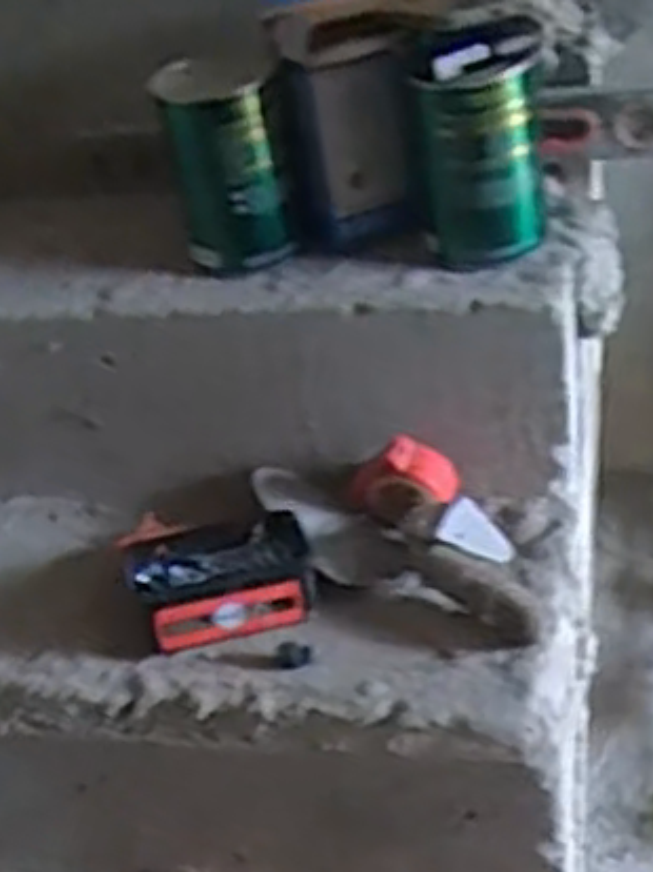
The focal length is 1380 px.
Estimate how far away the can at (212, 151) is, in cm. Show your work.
Edges: (205, 56), (236, 273)
Physical span ≈ 18.1 cm
Span in the image = √((236 − 205)² + (273 − 56)²) = 219 px
Depth = focal length × physical span / span in the image = 1380 × 18.1 / 219 = 114.1 cm
